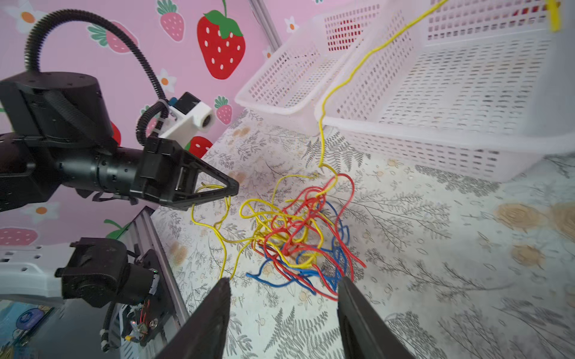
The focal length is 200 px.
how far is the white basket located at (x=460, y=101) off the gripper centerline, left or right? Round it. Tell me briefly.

Looks like 28 cm to the right.

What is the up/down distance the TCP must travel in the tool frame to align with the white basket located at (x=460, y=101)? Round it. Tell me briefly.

4 cm up in the tool frame.

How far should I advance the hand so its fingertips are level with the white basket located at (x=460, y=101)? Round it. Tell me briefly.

26 cm in the pointing direction.

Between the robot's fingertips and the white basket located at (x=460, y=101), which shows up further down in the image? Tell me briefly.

The robot's fingertips are further down in the image.

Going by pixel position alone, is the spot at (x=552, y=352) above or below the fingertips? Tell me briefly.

In the camera image, the spot at (x=552, y=352) is below the fingertips.

